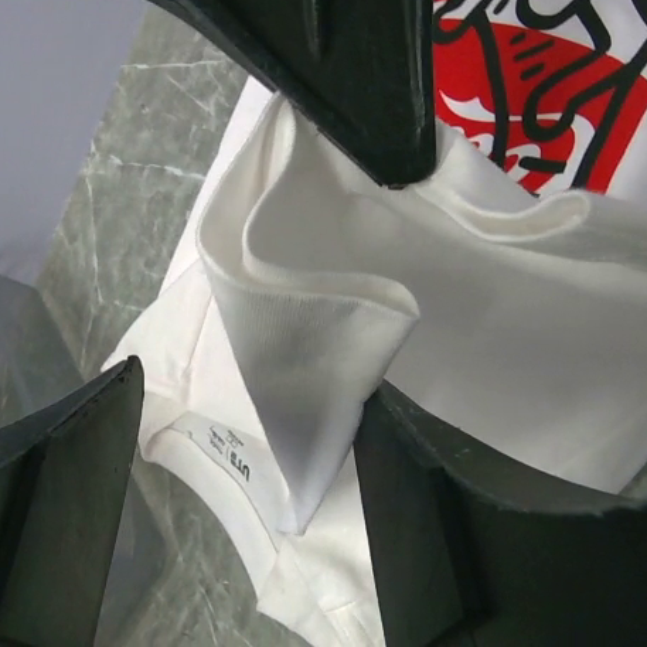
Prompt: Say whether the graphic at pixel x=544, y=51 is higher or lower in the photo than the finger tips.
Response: higher

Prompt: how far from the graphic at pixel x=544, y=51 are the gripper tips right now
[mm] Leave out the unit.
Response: 239

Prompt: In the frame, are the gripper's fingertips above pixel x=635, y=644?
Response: yes

